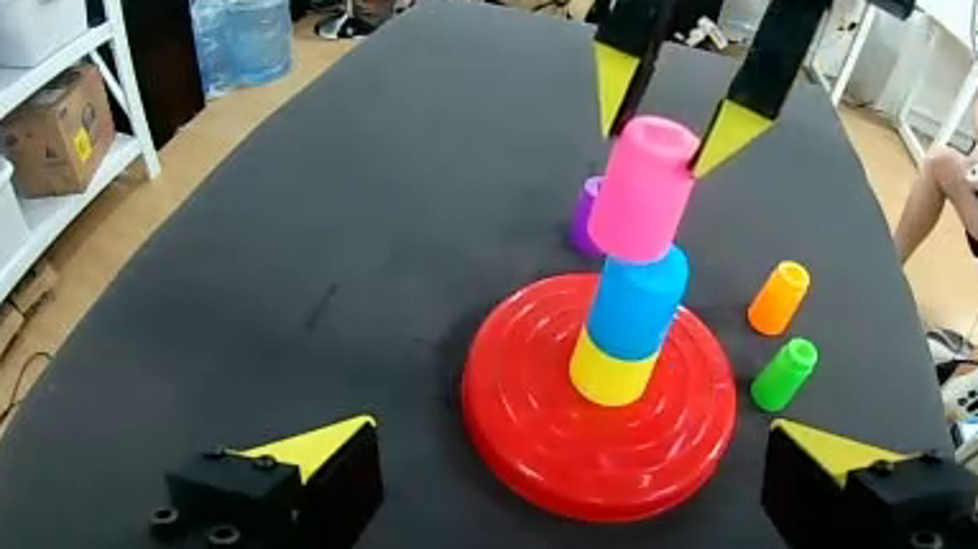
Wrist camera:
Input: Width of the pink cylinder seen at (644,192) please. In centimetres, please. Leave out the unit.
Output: 3.5
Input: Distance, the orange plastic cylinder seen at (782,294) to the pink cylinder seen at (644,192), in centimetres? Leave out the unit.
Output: 20.8
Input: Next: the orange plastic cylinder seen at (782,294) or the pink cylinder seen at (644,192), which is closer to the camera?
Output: pink cylinder
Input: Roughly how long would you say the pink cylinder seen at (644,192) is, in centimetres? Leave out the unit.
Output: 6.2
